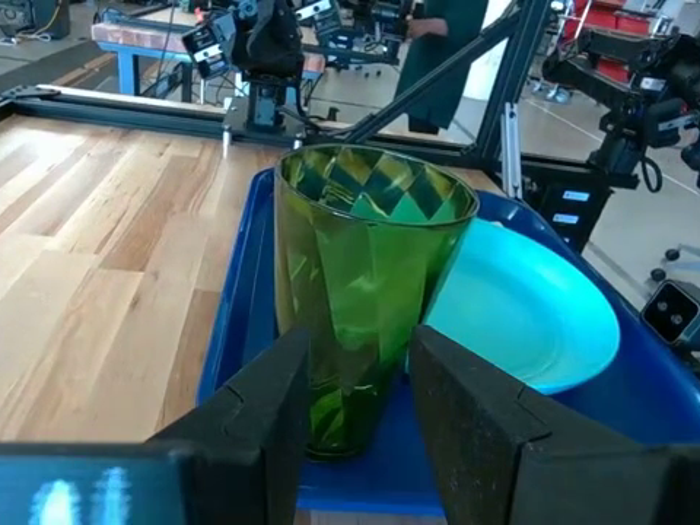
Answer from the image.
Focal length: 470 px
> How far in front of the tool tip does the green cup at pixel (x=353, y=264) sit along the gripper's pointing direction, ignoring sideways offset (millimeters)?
83 millimeters
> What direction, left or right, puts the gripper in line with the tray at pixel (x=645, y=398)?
right
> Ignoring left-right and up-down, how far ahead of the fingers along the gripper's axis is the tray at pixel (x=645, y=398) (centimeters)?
20.3 centimeters
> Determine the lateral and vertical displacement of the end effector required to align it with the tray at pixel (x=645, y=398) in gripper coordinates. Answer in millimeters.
right 234 millimeters, down 160 millimeters
